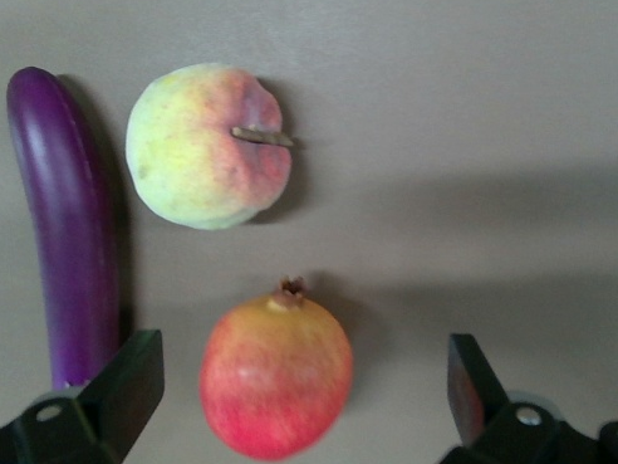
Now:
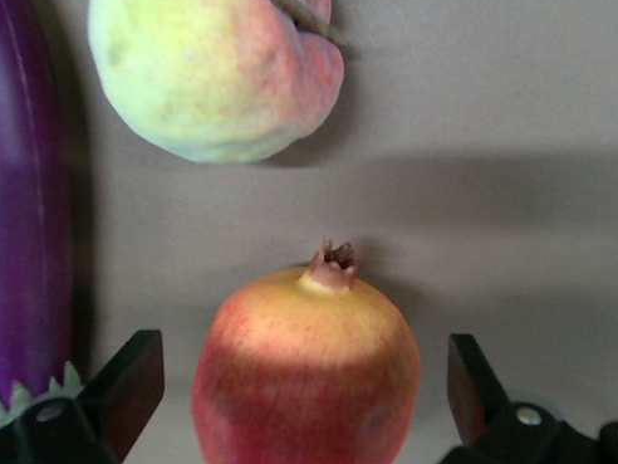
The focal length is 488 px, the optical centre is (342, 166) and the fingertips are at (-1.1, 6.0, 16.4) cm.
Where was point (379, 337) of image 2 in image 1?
[316, 338]
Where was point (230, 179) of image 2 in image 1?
[222, 233]
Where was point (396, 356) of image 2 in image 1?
[327, 350]
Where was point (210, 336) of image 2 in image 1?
[209, 343]
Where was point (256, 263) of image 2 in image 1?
[244, 292]
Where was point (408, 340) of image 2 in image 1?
[339, 339]
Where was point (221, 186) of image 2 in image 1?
[215, 241]
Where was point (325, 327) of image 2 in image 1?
[280, 333]
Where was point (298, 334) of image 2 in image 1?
[262, 338]
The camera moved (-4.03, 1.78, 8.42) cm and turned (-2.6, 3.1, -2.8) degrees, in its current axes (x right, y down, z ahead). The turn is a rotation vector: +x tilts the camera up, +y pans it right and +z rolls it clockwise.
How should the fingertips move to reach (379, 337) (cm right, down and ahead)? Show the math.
In image 1: (316, 338)
Lens distortion: small
Corrected for the turn = (316, 338) rotated by (2.6, -3.1, 2.8) degrees = (282, 312)
Parallax in x = 282 − 379 = -97 px
Pixels from centre = 282 − 342 = -60 px
Depth = (focal length × move right − pixels from centre × move ahead) ÷ parallax = (488 × (-4.03) − (-60) × 8.42) ÷ (-97) = (-1966.64 − (-505.2)) ÷ (-97) = -1461.44 ÷ (-97) = 15.1 cm
Right of the camera = (x − centre x) × depth ÷ focal length = (379 − 342) × 15.1 ÷ 488 = 1.1 cm
Down from the camera = (y − centre y) × depth ÷ focal length = (337 − 166) × 15.1 ÷ 488 = 5.3 cm
From the fingertips = (right, down, depth) − fingertips = (1.1, 5.3, 15.1) − (-1.1, 6.0, 16.4) = (2.2, -0.7, -1.3) cm
Is that point where the fingertips would close? maybe
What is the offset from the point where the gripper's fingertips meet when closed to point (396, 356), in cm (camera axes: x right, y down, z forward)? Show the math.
In image 1: (327, 350)
Lens distortion: small
Corrected for the turn = (327, 350) rotated by (2.6, -3.1, 2.8) degrees = (293, 324)
Parallax in x = 293 − 396 = -103 px
Pixels from centre = 293 − 342 = -49 px
Depth = (focal length × move right − pixels from centre × move ahead) ÷ parallax = (488 × (-4.03) − (-49) × 8.42) ÷ (-103) = (-1966.64 − (-412.58)) ÷ (-103) = -1554.06 ÷ (-103) = 15.1 cm
Right of the camera = (x − centre x) × depth ÷ focal length = (396 − 342) × 15.1 ÷ 488 = 1.7 cm
Down from the camera = (y − centre y) × depth ÷ focal length = (356 − 166) × 15.1 ÷ 488 = 5.9 cm
From the fingertips = (right, down, depth) − fingertips = (1.7, 5.9, 15.1) − (-1.1, 6.0, 16.4) = (2.8, -0.1, -1.3) cm
Is that point where the fingertips would close? maybe
